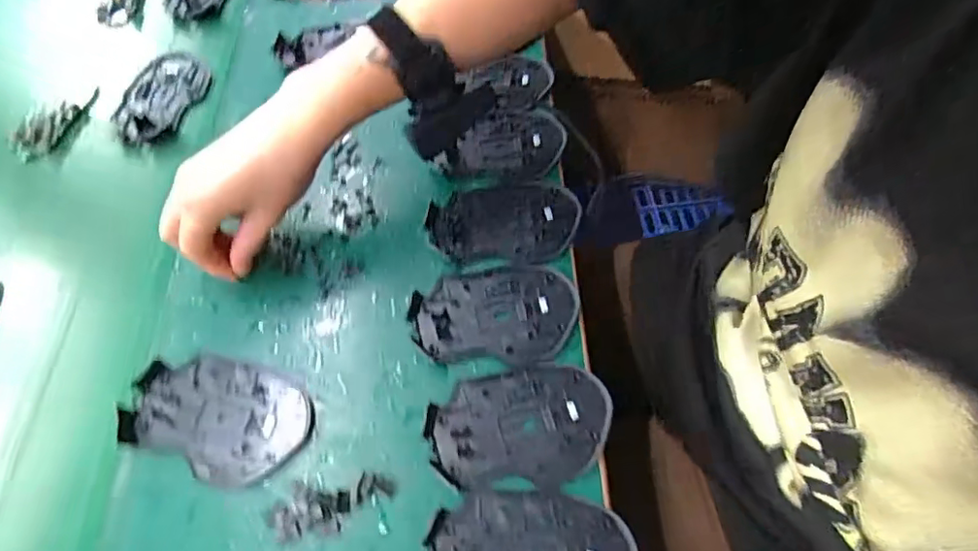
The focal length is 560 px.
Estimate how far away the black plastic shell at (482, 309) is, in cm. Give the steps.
Edge pixels: (407, 314), (578, 314)
Physical size ≈ 12.0 cm
Size in pixels = 578 - 407 = 171 px
Distance = focal length * physical size / size in pixels = 560 * 12.0 / 171 = 39.3 cm
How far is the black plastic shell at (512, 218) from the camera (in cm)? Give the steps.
Edge pixels: (424, 222), (579, 222)
Physical size ≈ 11.8 cm
Size in pixels = 579 - 424 = 155 px
Distance = focal length * physical size / size in pixels = 560 * 11.8 / 155 = 42.6 cm
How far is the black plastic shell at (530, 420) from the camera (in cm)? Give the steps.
Edge pixels: (424, 430), (611, 421)
Physical size ≈ 11.8 cm
Size in pixels = sqrt((611 - 424)^2 + (430 - 421)^2) = 187 px
Distance = focal length * physical size / size in pixels = 560 * 11.8 / 187 = 35.3 cm
